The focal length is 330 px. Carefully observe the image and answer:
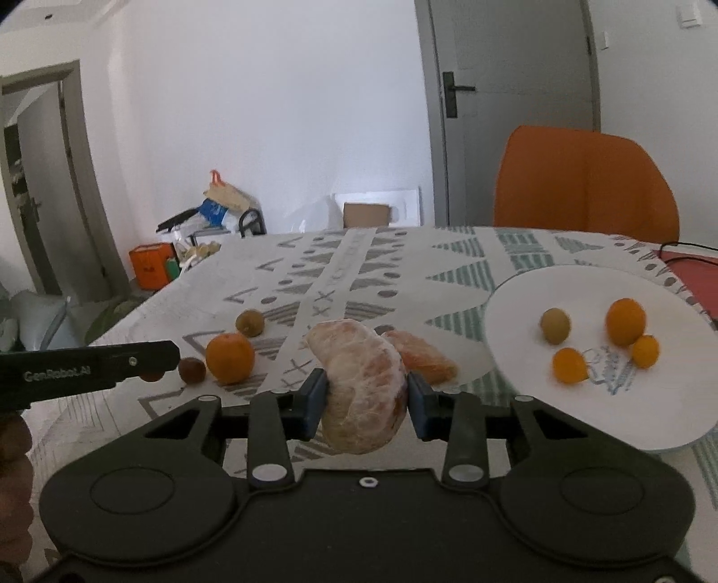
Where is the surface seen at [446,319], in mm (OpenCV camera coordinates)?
(68, 20, 288)

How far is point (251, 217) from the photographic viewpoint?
1.822 m

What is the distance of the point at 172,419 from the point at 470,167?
1689 mm

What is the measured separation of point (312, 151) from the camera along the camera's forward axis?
166.2 cm

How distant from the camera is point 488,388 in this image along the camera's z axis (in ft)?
0.704

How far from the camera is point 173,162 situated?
1.845 meters

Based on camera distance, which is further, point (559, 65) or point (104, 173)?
point (104, 173)

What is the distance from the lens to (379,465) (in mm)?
177

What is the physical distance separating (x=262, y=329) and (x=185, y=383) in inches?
3.59

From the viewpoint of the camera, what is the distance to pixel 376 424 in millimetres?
114

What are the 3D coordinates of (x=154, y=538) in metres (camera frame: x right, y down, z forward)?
(-0.033, 0.037, 0.033)

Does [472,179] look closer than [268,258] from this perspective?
No

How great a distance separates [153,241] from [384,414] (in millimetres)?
2720

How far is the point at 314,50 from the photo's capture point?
137.0 cm

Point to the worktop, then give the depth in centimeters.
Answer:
(251, 269), 44.6 centimeters

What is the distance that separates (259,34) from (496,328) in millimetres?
1980

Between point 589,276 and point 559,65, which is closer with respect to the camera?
point 589,276

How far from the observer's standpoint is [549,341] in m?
0.234

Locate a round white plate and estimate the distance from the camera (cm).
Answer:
(507,314), 23.9 cm
